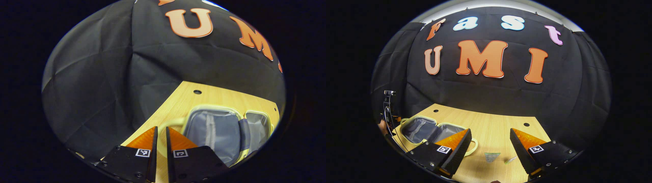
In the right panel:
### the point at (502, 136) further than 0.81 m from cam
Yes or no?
No

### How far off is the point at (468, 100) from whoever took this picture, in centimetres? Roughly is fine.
67 cm

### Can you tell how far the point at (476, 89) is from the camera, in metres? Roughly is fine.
0.62 m

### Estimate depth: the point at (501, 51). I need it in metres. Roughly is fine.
0.47 m

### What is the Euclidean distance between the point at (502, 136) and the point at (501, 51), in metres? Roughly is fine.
0.64 m

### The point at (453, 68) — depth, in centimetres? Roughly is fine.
56 cm

